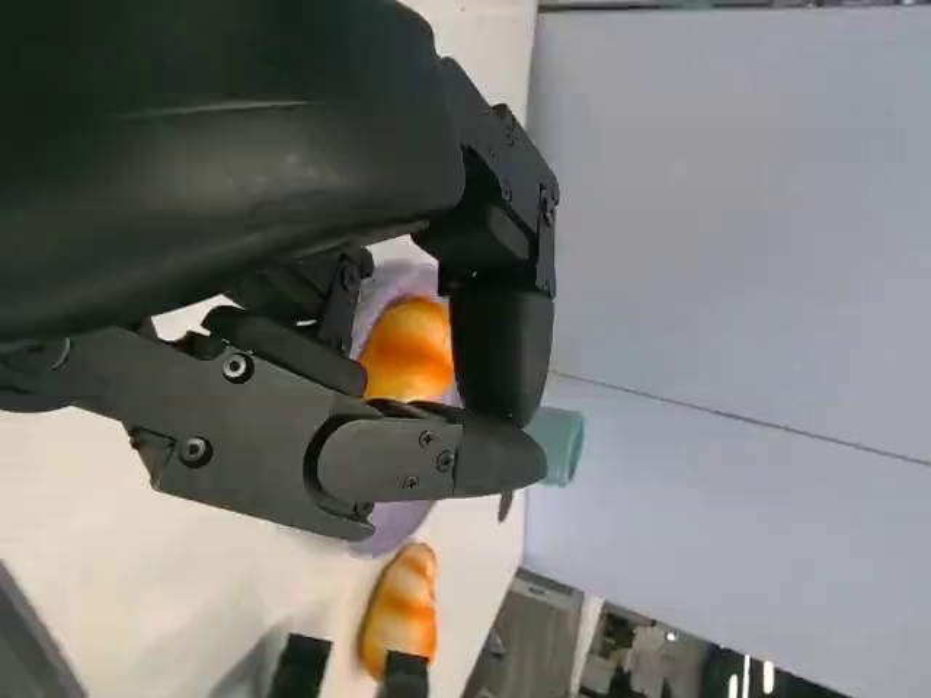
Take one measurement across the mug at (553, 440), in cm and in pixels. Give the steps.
Real size ≈ 7.9 cm
Endpoints: (546, 485), (559, 409)
Apparent size = sqrt((559 - 546)^2 + (485 - 409)^2) = 77 px
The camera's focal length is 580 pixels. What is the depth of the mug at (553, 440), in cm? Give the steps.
Distance from the camera = focal length * real size / apparent size = 580 * 7.9 / 77 = 59.5 cm
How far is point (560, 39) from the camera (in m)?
0.53
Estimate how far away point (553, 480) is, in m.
0.58
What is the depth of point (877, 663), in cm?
61.3
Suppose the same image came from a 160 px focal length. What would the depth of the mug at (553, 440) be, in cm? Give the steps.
Distance from the camera = focal length * real size / apparent size = 160 * 7.9 / 77 = 16.4 cm
